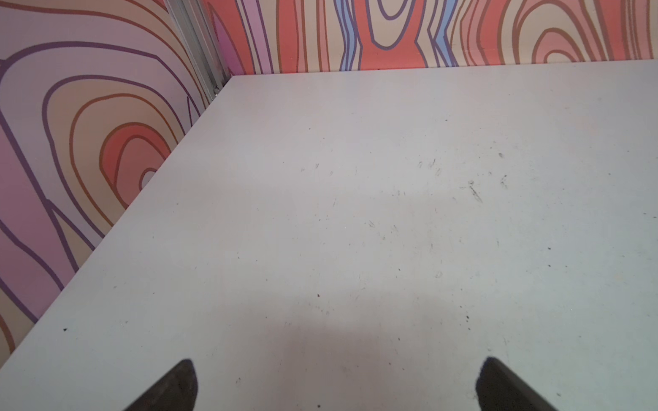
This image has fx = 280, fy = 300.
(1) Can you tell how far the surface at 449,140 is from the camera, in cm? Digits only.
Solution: 28.5
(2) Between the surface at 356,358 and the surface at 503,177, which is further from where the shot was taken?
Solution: surface at 503,177
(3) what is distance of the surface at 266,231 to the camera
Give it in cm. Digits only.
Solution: 23.4
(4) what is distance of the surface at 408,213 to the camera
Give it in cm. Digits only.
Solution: 22.7
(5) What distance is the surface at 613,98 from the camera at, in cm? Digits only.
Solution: 30.7
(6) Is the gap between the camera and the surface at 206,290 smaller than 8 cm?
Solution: no
